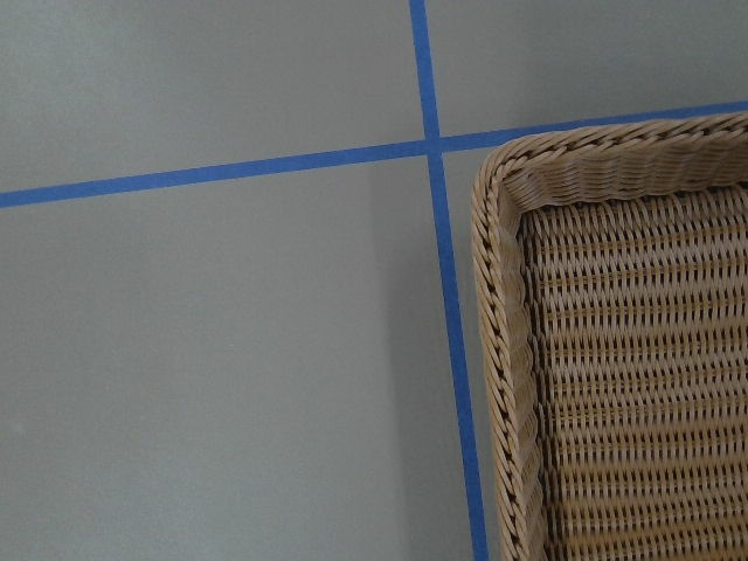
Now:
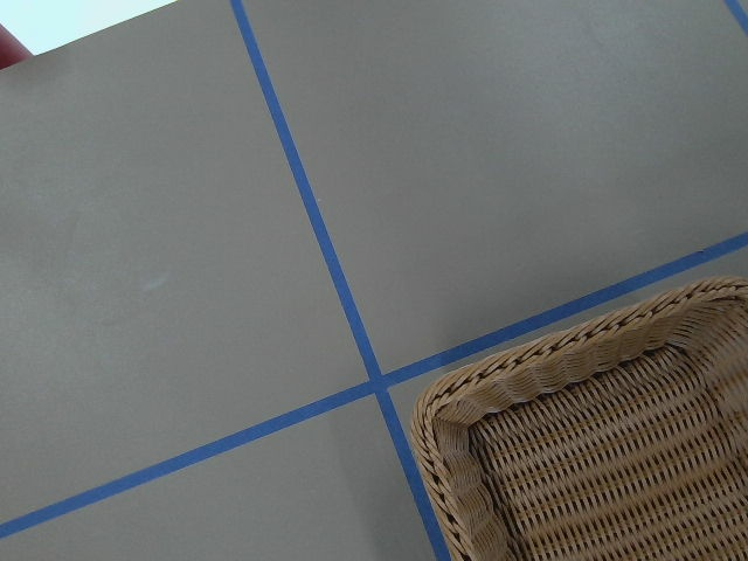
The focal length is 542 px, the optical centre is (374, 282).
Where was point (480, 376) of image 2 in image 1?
[568, 148]
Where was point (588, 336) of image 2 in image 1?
[705, 132]
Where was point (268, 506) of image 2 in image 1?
[283, 245]
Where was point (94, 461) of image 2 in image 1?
[99, 151]
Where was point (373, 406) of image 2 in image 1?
[421, 167]
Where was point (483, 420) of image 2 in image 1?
[541, 210]
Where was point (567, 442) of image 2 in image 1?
[623, 255]
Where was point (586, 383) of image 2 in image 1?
[664, 199]
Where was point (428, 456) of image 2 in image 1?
[485, 219]
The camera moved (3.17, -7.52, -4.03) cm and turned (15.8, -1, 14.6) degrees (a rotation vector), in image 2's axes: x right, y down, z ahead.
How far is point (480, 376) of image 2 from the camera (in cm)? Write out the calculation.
Match in image 1: (568, 148)
Lens distortion: small
Without the rotation = (568, 148) rotated by (-15.8, 1, -14.6) degrees = (550, 254)
Parallax in y = 254 - 376 = -122 px
Pixels from centre = 254 - 282 = -28 px
Depth = (focal length * move down - pixels from centre * move ahead) / parallax = (542 * (-7.52) - (-28) * (-4.03)) / (-122) = (-4075.84 - 112.84) / (-122) = -4188.68 / (-122) = 34.3 cm
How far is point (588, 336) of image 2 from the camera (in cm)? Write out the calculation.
Match in image 1: (705, 132)
Lens distortion: small
Without the rotation = (705, 132) rotated by (-15.8, 1, -14.6) degrees = (671, 208)
Parallax in y = 208 - 336 = -128 px
Pixels from centre = 208 - 282 = -74 px
Depth = (focal length * move down - pixels from centre * move ahead) / parallax = (542 * (-7.52) - (-74) * (-4.03)) / (-128) = (-4075.84 - 298.22) / (-128) = -4374.06 / (-128) = 34.2 cm
